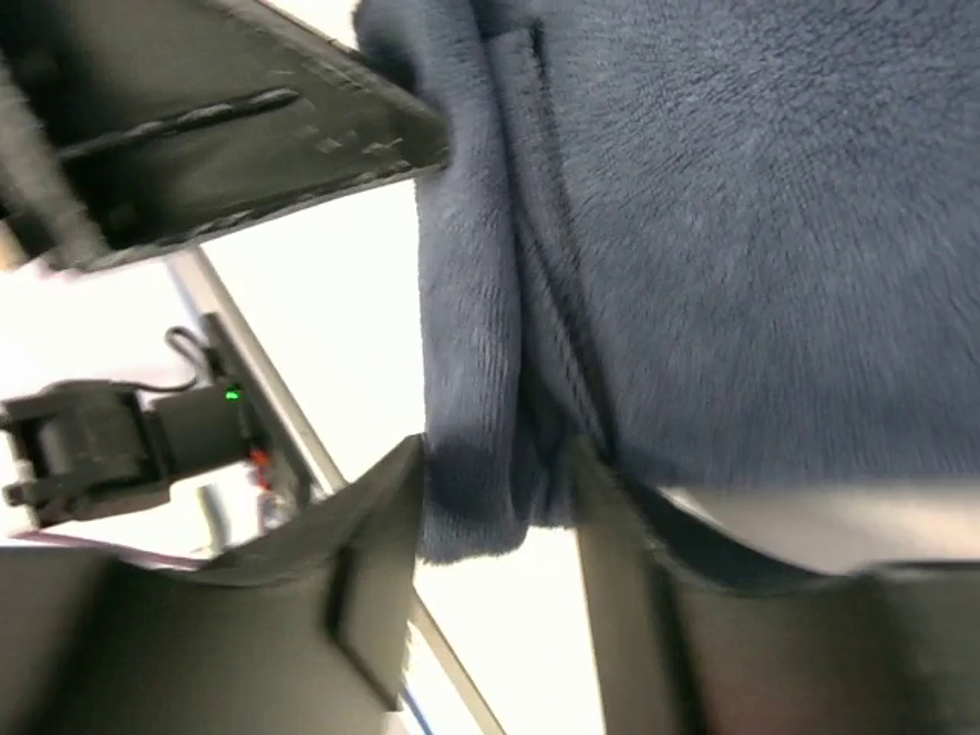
(1) Estimate how much forward motion is left before the fingertips come level with the grey cloth near [699, 221].
Solution: 0.020 m
(2) Is the grey cloth near [699, 221] sitting left or right of the fingertips?
Solution: Right
